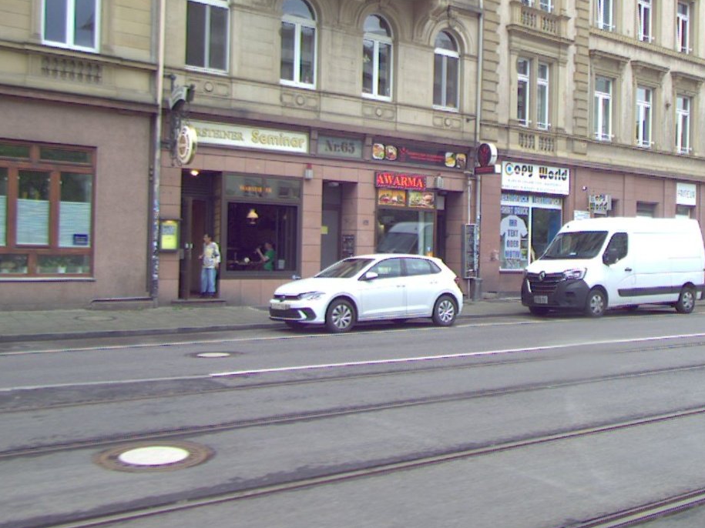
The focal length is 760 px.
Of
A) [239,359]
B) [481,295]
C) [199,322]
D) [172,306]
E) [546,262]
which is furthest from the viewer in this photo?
[481,295]

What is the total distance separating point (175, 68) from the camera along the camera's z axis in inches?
673

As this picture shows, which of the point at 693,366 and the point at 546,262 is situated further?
the point at 546,262

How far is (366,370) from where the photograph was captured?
8.49 m

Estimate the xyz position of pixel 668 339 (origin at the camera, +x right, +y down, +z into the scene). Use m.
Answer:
(5.00, 1.14, 11.81)

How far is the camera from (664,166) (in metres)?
26.8

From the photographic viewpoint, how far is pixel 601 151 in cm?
2537

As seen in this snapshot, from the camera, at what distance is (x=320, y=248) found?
21.3 m

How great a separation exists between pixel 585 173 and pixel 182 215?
43.7ft

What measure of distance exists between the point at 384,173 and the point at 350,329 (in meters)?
7.92

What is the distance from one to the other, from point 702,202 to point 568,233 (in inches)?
452

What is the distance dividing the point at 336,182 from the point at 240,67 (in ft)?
13.5

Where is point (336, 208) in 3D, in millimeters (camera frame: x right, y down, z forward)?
(-408, -1431, 20410)

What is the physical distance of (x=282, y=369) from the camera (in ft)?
28.1

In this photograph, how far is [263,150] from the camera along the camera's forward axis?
18400 mm

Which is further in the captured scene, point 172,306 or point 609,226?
point 609,226

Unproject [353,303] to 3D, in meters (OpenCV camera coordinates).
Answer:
(0.03, 0.71, 14.22)

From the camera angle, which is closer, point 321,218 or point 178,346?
point 178,346

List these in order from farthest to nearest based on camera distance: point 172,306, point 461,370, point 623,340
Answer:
1. point 172,306
2. point 623,340
3. point 461,370

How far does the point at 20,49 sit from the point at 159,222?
434cm

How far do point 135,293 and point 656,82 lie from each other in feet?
65.6

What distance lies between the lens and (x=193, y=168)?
18176 millimetres

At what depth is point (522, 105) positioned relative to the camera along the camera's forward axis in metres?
23.5
